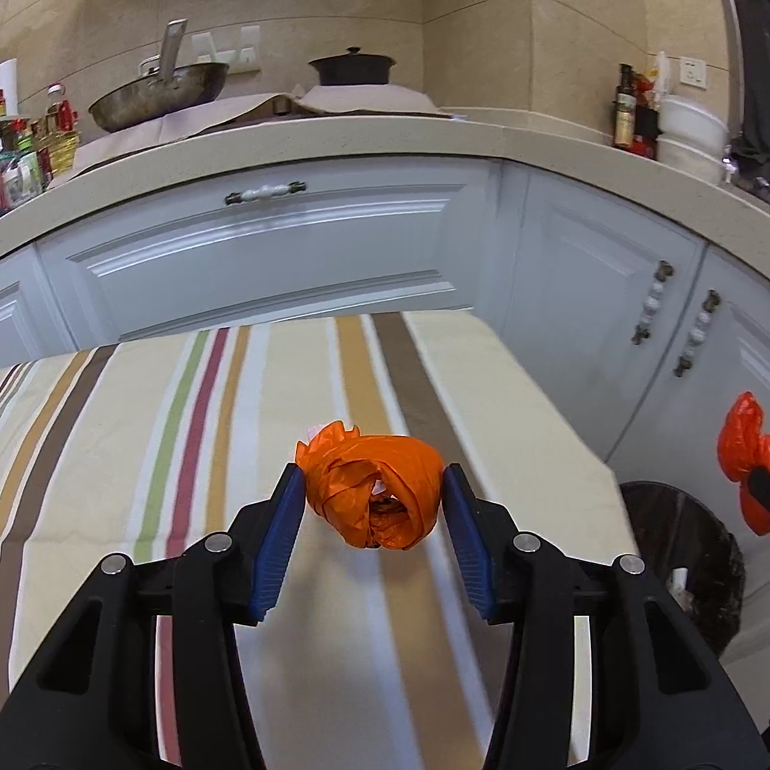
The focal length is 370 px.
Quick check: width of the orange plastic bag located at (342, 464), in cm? About 4.2 centimeters across.
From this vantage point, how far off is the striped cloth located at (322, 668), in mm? That's 117 millimeters.
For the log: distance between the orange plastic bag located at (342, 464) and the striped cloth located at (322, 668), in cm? My estimate is 9.6 centimeters.
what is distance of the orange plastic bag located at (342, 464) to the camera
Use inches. The camera is 4.1 inches from the orange plastic bag located at (342, 464).
